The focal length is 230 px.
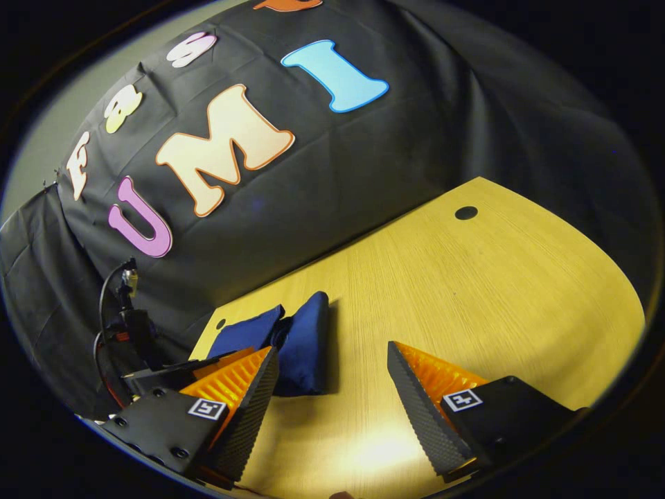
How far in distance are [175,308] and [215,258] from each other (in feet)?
1.493

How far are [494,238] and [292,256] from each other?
22.03 inches

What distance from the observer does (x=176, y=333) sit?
0.882 m

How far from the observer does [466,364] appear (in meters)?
0.207

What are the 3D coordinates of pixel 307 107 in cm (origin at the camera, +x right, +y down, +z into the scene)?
(-6.3, -41.2, 45.6)

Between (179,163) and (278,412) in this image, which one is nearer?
(278,412)

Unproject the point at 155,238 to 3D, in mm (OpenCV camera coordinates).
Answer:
(-639, -52, 613)

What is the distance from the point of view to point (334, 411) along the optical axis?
0.840 ft

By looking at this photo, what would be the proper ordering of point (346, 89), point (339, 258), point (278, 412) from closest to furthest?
1. point (278, 412)
2. point (346, 89)
3. point (339, 258)

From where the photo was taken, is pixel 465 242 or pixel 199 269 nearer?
pixel 465 242

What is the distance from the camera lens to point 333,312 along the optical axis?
1.529ft

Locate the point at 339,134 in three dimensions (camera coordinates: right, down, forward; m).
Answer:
(0.017, -0.328, 0.490)

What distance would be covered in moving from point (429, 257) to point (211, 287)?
76.6 cm

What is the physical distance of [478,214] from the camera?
408 mm

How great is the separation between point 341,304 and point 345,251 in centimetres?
21.8

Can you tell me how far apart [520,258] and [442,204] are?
304 millimetres

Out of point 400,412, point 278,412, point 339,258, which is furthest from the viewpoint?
point 339,258

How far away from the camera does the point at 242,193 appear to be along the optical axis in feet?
1.873

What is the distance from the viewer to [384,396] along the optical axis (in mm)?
241

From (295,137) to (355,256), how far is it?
0.393 m

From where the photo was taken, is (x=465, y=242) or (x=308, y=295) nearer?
(x=465, y=242)

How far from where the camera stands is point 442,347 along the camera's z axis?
0.827 ft

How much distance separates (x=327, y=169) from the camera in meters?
0.538
